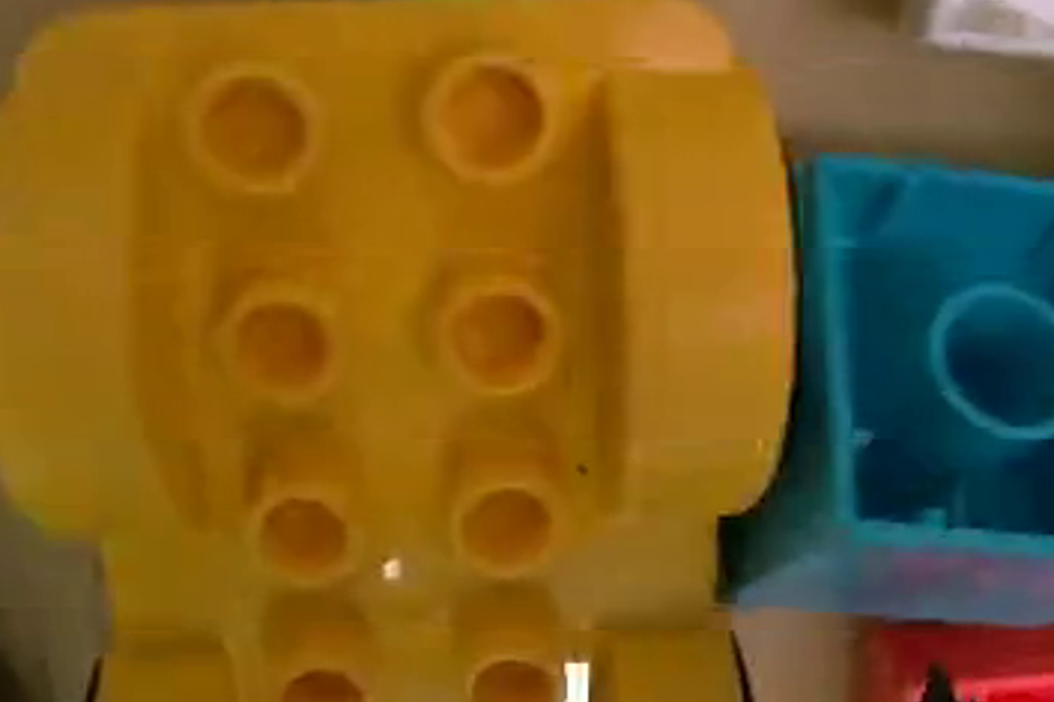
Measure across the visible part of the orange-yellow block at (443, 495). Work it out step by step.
True size ≈ 5.5 cm
Opposite edges: (22, 503), (760, 489)
Size in the image = √((760 − 22)² + (503 − 489)²) = 738 px
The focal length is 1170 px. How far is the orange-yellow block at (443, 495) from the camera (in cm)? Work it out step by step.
Depth = focal length × true size / size in the image = 1170 × 5.5 / 738 = 8.7 cm
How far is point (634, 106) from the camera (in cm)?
8.2
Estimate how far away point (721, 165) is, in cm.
8.0
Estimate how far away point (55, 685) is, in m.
0.13
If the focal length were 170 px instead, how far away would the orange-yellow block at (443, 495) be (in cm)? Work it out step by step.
Depth = focal length × true size / size in the image = 170 × 5.5 / 738 = 1.3 cm
